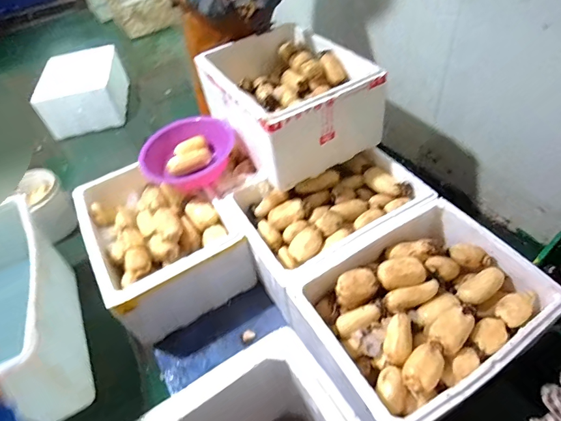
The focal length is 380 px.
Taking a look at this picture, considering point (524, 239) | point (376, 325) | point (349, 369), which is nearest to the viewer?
point (349, 369)

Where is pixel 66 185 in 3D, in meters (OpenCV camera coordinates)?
(-1.417, -0.166, 2.492)

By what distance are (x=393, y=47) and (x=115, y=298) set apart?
4.715 feet

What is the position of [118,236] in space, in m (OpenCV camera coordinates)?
(-0.563, 0.092, 1.312)

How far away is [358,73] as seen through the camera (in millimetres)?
1269

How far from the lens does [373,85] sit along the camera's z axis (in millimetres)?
1188

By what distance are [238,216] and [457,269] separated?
697 mm

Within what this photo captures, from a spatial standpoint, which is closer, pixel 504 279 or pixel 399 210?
pixel 504 279

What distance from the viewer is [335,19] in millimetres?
1749

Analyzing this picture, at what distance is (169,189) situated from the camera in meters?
1.329

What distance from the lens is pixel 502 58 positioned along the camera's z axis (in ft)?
4.048

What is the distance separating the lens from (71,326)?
4.559ft

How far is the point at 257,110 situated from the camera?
3.640ft

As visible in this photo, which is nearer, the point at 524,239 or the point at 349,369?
the point at 349,369

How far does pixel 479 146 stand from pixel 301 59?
77.6 cm

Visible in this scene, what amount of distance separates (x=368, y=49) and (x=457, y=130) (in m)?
0.554

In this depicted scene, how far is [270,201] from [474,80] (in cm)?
86.0

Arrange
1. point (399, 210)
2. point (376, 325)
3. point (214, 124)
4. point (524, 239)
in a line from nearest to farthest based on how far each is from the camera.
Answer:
1. point (376, 325)
2. point (399, 210)
3. point (214, 124)
4. point (524, 239)

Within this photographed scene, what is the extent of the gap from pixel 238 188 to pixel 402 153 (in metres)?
0.919

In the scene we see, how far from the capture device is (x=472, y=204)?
1635 millimetres

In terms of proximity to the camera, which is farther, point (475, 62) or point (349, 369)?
point (475, 62)

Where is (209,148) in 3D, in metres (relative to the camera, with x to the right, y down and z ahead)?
(-0.267, -0.234, 1.414)

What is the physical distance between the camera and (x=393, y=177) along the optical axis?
1.315 m
